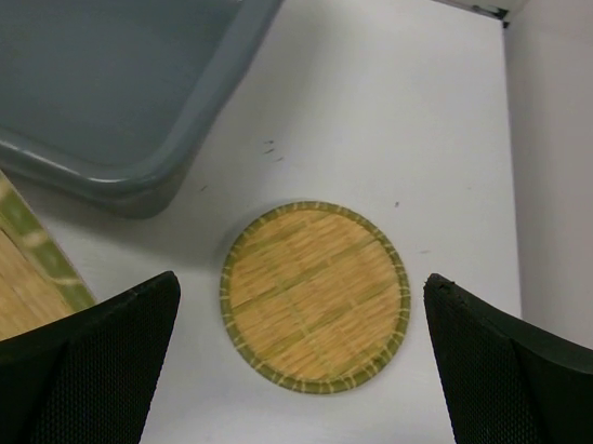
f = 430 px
**Question:** Locate the small round tan woven plate with one point.
**Answer:** column 315, row 295

**Question:** Guess how far the spot at pixel column 588, row 350 is from the lens. Answer in mm. Digits only.
**Answer:** 79

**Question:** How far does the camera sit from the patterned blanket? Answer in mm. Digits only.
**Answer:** No patterned blanket in view

